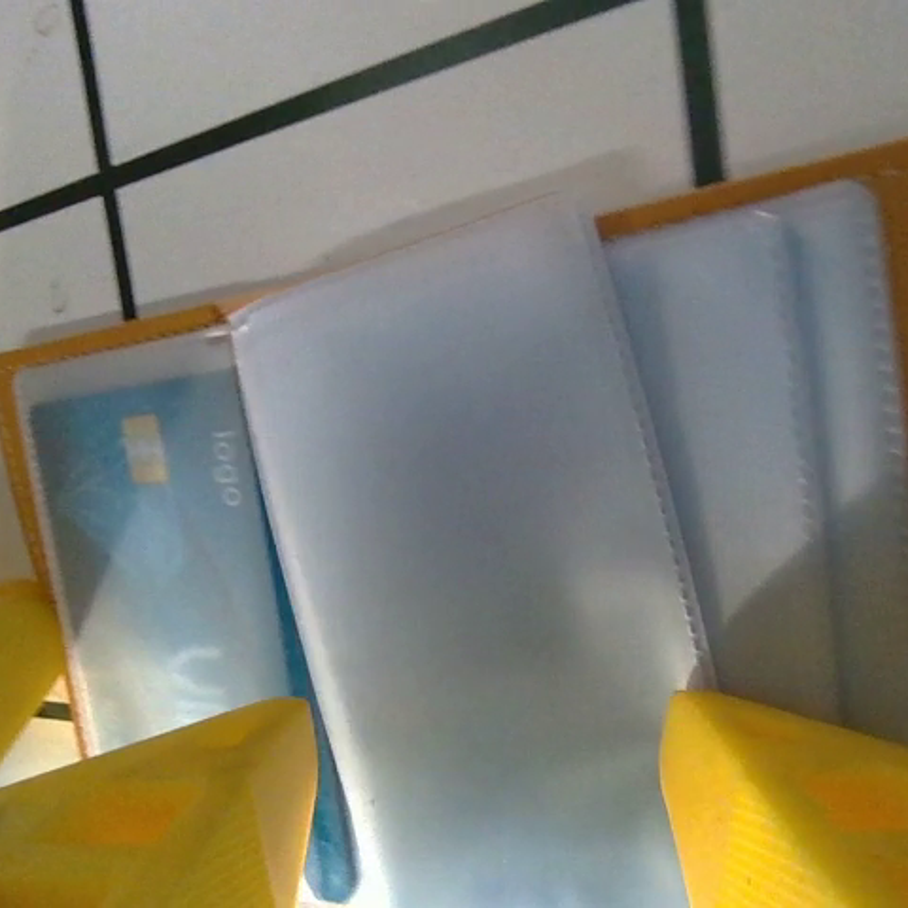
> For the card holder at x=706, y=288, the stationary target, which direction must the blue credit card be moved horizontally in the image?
Right
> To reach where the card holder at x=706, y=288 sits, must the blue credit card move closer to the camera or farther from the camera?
Closer
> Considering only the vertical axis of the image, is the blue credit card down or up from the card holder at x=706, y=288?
Down
